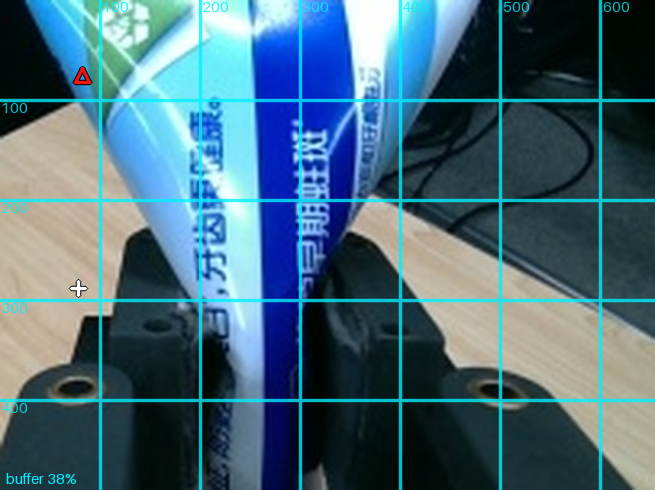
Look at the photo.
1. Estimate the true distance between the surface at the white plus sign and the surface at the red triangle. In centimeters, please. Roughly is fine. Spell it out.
Thirty-nine centimetres.
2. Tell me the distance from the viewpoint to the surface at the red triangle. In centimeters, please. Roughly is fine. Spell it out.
Eight centimetres.
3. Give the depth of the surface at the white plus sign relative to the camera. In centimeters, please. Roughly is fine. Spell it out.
Forty-four centimetres.
